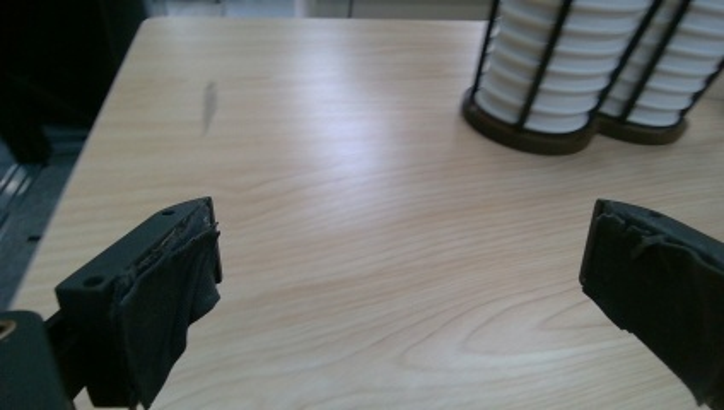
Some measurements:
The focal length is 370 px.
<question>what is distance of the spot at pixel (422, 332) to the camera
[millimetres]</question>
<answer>154 mm</answer>
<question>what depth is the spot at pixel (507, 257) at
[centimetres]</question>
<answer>19.1 cm</answer>
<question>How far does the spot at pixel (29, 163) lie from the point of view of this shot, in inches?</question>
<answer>45.8 in</answer>
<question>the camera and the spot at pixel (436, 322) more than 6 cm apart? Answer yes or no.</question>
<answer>yes</answer>
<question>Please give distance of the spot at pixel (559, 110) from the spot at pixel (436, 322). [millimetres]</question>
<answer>186 mm</answer>
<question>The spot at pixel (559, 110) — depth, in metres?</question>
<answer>0.258 m</answer>
